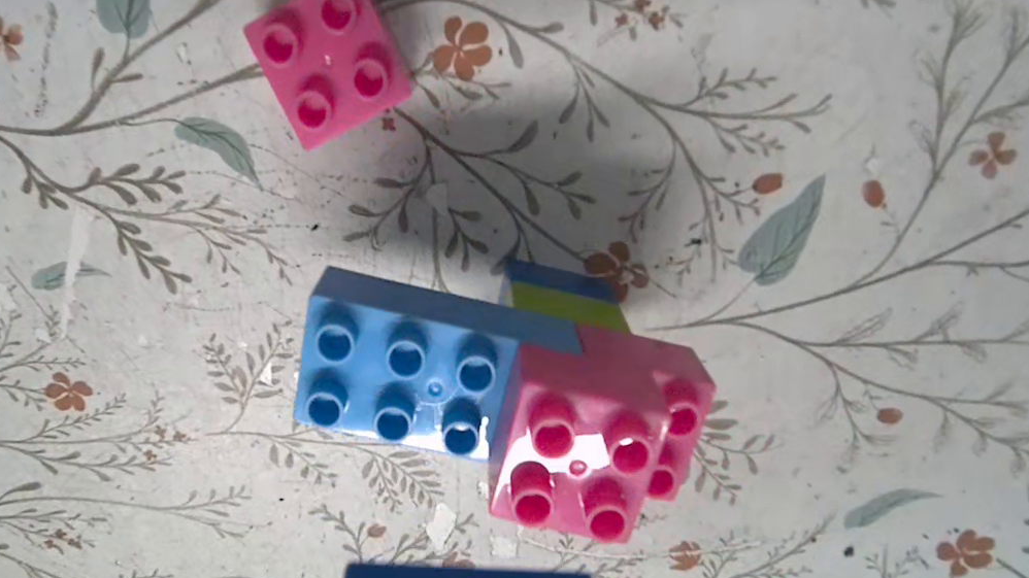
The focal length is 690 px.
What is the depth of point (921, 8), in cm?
18.4
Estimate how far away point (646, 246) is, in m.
0.208
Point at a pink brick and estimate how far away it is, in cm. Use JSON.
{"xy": [325, 47], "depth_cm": 17.1}
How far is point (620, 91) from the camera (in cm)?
19.3
